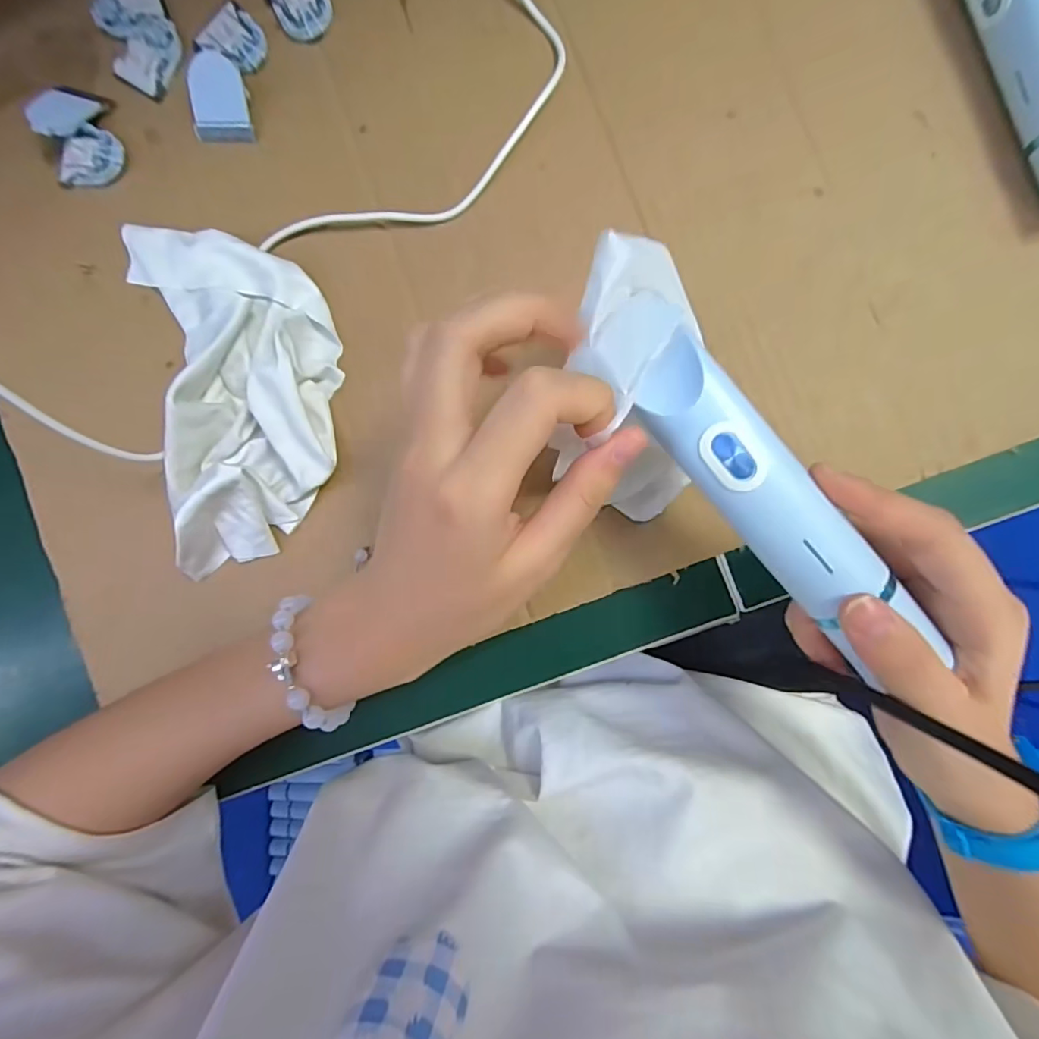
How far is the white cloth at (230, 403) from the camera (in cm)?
25.7
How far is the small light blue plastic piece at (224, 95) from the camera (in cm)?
27.2
